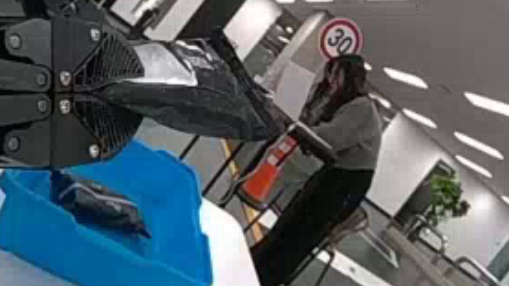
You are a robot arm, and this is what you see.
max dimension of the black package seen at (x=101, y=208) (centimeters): 11.9
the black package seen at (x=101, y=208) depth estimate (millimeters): 480
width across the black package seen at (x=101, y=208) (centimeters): 4.3
